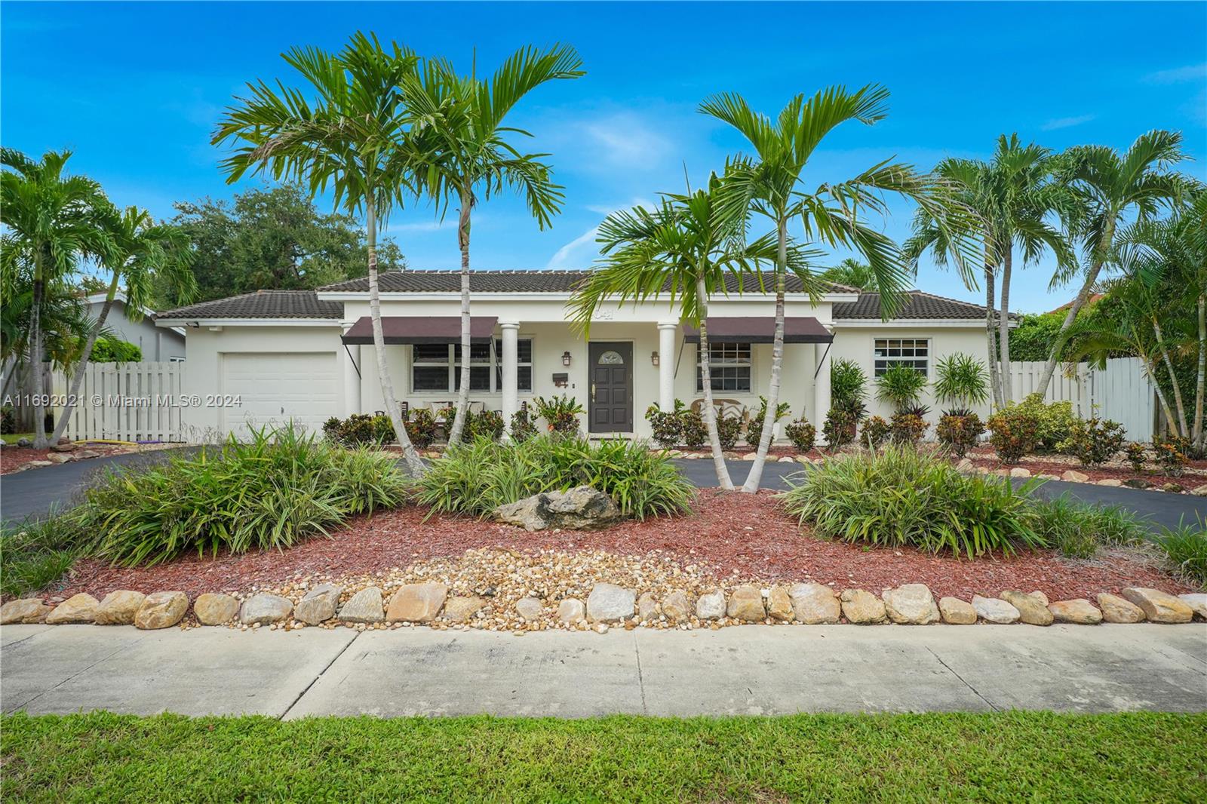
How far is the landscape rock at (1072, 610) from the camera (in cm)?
377.3
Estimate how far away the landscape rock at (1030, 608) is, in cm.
375.8
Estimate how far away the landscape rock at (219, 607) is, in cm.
375.4
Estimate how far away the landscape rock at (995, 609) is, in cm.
376.6
